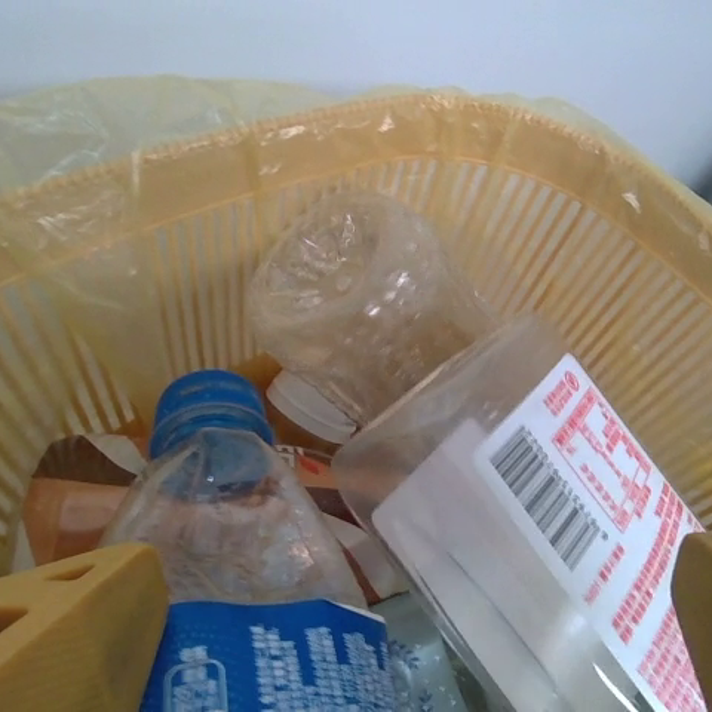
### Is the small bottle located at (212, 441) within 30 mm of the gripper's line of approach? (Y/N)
N.

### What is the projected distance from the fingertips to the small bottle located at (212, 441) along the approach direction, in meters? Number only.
0.037

